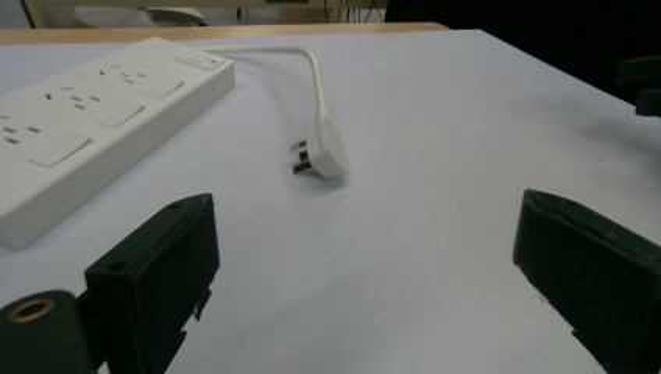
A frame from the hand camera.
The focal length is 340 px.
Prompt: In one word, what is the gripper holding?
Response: nothing

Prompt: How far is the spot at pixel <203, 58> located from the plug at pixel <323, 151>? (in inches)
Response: 6.3 inches

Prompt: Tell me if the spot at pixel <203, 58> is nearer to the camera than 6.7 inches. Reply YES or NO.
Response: NO

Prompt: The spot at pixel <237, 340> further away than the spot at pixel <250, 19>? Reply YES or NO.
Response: NO

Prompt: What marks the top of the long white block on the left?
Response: socket holes and square switches

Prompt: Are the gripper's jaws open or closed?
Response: wide open

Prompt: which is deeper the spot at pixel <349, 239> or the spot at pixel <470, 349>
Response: The spot at pixel <349, 239>

